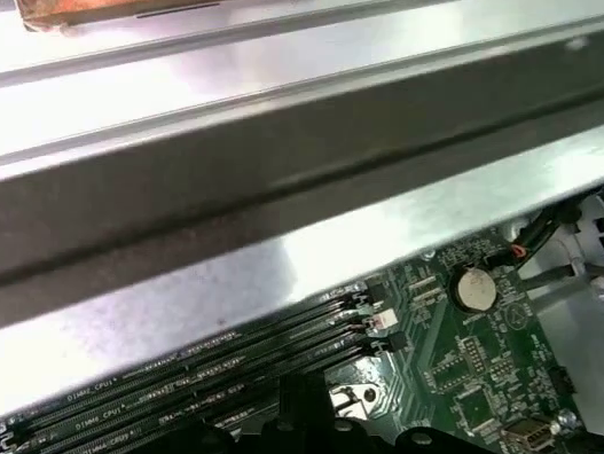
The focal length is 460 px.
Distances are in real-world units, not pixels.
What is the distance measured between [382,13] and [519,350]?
0.647 feet

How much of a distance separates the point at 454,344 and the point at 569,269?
9.4 cm

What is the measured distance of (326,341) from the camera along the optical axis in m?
0.192

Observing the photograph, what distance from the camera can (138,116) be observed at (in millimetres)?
214

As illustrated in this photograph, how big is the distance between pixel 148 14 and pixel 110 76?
0.132ft

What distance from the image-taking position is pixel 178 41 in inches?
8.99

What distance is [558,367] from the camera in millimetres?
220

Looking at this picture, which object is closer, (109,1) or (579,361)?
(109,1)

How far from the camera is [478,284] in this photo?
21.4cm

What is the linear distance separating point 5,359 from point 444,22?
29.8 cm

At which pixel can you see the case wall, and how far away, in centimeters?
[258,268], 4.2 centimeters

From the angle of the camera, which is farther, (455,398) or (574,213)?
(574,213)

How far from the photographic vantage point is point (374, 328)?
0.625 feet

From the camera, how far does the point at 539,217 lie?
252 millimetres

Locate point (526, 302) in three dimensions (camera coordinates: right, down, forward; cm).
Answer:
(10.9, 3.6, 22.7)

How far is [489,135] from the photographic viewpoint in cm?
5.2

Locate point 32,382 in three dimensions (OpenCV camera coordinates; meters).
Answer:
(-0.021, 0.012, 0.035)

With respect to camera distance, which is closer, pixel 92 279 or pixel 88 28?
pixel 92 279
